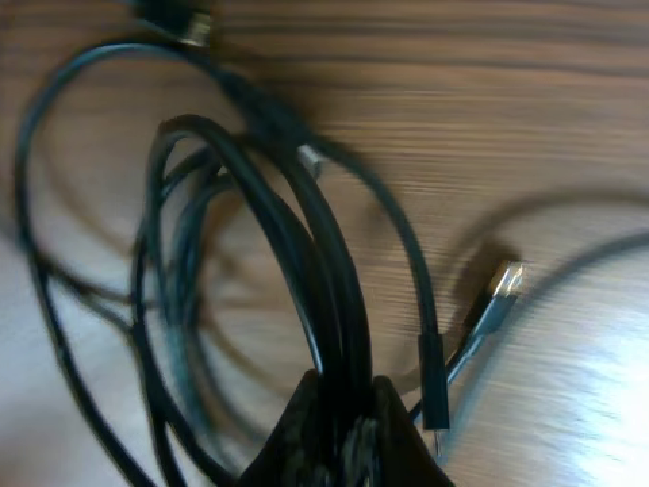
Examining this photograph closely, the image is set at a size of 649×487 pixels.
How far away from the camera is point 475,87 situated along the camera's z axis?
0.15 metres

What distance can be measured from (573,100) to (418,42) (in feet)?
0.19

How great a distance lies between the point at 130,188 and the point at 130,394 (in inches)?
4.31

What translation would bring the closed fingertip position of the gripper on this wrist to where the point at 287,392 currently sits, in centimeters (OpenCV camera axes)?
(-2.4, 3.5, 11.3)

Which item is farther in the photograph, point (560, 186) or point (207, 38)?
point (207, 38)

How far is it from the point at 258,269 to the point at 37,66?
0.13 meters

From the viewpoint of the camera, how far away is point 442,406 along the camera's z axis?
18.6 cm

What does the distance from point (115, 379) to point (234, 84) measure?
164 mm

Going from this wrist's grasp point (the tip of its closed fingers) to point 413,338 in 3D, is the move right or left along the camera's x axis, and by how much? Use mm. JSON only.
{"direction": "right", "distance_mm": 30}

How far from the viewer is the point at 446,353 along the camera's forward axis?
180 millimetres

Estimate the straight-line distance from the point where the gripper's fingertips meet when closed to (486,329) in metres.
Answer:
0.10

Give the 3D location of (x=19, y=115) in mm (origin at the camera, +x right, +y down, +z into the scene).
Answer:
(-140, -59, 212)

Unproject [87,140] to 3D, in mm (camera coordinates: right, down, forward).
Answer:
(-106, -47, 204)

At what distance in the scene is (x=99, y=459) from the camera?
0.26 metres

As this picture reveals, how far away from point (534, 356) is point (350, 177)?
0.335 ft

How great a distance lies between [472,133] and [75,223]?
186mm

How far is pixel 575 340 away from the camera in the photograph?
163 millimetres

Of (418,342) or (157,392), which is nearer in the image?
(418,342)

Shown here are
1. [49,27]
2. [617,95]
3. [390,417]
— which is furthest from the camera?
[49,27]

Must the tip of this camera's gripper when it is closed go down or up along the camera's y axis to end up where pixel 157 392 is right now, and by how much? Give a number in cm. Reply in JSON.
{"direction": "down", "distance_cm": 4.1}

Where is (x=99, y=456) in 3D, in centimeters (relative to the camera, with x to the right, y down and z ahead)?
(-12.6, 12.0, 25.5)

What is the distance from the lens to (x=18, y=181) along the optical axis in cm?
22.2

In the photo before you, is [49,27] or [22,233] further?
[22,233]

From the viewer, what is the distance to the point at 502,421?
17.9 cm

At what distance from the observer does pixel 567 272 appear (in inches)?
6.19

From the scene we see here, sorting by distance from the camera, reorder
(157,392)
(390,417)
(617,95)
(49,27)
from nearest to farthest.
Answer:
(390,417), (617,95), (49,27), (157,392)

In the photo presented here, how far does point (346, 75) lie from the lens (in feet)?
0.54
